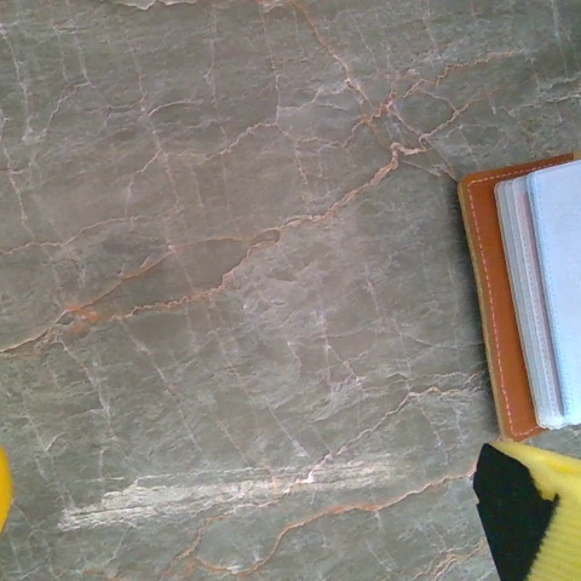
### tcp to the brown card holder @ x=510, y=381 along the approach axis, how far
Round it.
0.08 metres.

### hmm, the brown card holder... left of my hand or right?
Right.

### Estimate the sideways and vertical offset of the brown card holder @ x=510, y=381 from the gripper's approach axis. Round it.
Right by 0.10 metres, down by 0.04 metres.

